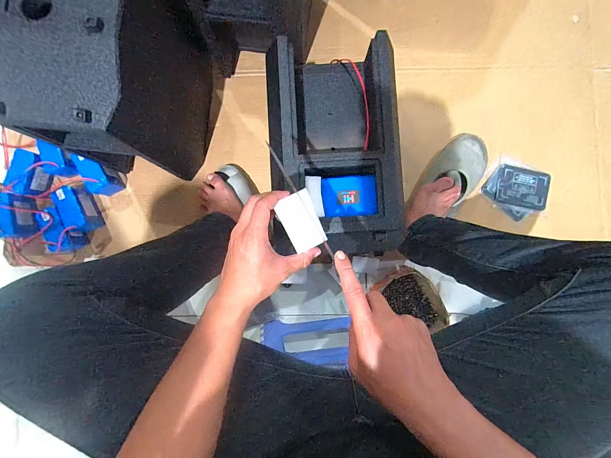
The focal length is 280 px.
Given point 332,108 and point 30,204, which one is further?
point 30,204

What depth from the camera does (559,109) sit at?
811 millimetres

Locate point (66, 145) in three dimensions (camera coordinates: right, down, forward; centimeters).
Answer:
(-47.6, -16.7, 56.7)

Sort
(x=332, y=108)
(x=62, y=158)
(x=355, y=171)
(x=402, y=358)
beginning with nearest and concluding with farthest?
(x=402, y=358) < (x=355, y=171) < (x=332, y=108) < (x=62, y=158)

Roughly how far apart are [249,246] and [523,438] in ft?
1.31

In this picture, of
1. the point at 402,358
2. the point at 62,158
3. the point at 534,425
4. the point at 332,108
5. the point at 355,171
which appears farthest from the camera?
the point at 62,158

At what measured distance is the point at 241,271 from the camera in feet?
1.08

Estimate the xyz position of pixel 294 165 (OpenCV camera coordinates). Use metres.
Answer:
(-0.019, -0.108, 0.485)

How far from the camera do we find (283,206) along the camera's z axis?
35.4 cm

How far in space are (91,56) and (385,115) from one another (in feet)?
1.50

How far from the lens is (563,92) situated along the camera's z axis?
0.80m

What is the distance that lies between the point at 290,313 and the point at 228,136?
1.733 ft

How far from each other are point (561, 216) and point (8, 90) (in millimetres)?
1307

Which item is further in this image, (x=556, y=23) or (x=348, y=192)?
(x=556, y=23)

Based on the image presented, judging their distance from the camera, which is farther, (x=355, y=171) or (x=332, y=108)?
(x=332, y=108)

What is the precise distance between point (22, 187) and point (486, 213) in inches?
48.17

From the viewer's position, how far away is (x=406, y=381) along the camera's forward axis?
0.27 m

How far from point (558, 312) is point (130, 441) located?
1.611 feet

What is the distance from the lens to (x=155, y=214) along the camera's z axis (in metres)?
0.78

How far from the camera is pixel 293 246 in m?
0.36

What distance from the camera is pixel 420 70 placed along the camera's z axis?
0.80 m

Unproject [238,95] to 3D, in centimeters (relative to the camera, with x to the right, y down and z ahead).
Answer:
(-19.0, -38.1, 80.9)

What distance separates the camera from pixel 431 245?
62.1 cm
